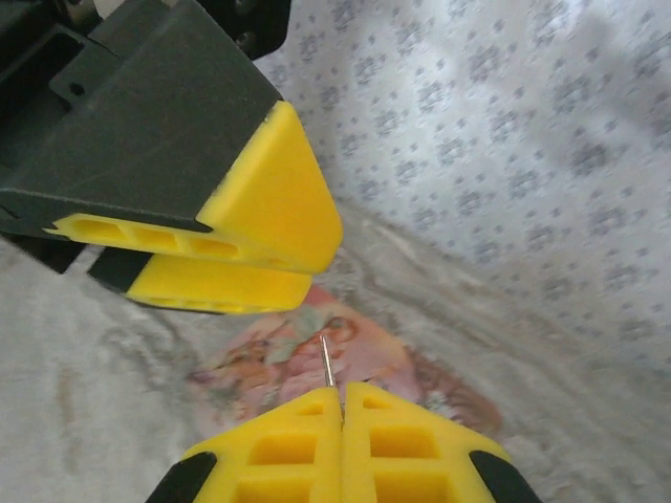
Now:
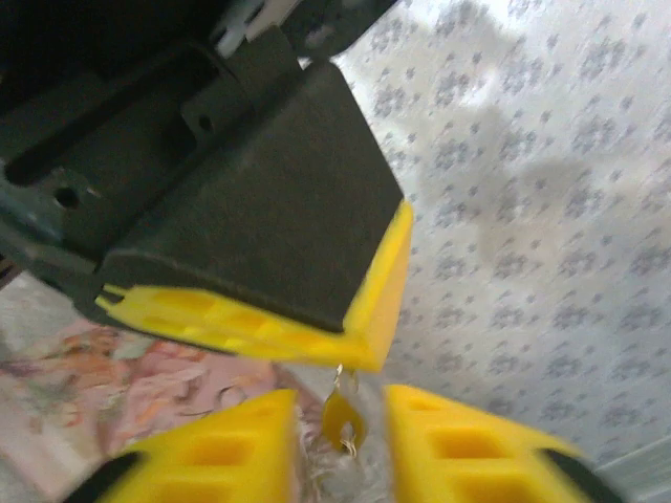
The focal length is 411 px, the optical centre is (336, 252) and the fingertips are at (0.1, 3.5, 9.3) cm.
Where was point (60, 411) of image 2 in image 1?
[233, 407]
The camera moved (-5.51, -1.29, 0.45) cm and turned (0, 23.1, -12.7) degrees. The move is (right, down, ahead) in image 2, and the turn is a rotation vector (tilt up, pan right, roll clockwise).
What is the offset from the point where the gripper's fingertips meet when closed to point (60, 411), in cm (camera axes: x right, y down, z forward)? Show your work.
In image 1: (233, 407)
Lens distortion: small
Corrected for the turn = (233, 407) rotated by (0, -23.1, 12.7) degrees = (-18, 390)
Disparity in x = -18 − 60 = -78 px
Pixels from centre = -18 − 336 = -354 px
Depth = (focal length × move right − pixels from centre × move ahead) ÷ disparity = (411 × (-5.51) − (-354) × 0.45) ÷ (-78) = (-2264.61 − (-159.3)) ÷ (-78) = -2105.31 ÷ (-78) = 27.0 cm
Right of the camera ≈ -18.5 cm
Down from the camera ≈ 10.6 cm
Offset = (right, down, depth) − fingertips = (-18.5, 10.6, 27.0) − (0.1, 3.5, 9.3) = (-18.6, 7.1, 17.7) cm
Between the fingers? no
